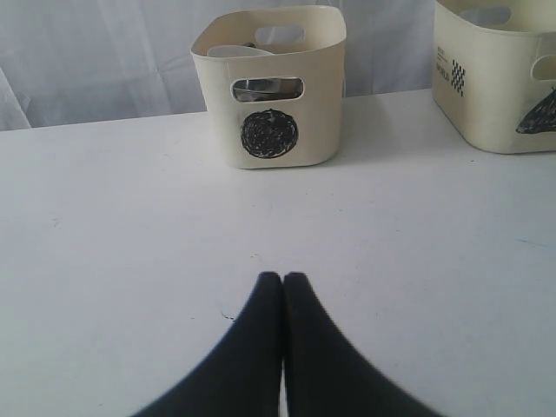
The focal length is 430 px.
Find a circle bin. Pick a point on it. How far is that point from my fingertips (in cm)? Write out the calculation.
Where the fingertips would meet: at (282, 303), depth ~ 12.0 cm
Circle bin: at (267, 130), depth ~ 49.2 cm
Forward = object depth - fingertip depth = 49.2 - 12.0 = 37.2 cm
Right of the fingertips ~ -1.2 cm
Down from the fingertips ~ -9.9 cm
Distance = sqrt(forward**2 + right**2 + down**2) = sqrt(37.2**2 + (-1.2)**2 + (-9.9)**2) = 38.5 cm
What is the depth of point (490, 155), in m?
0.510
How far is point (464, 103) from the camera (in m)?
0.523
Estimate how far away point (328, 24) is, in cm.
62.5
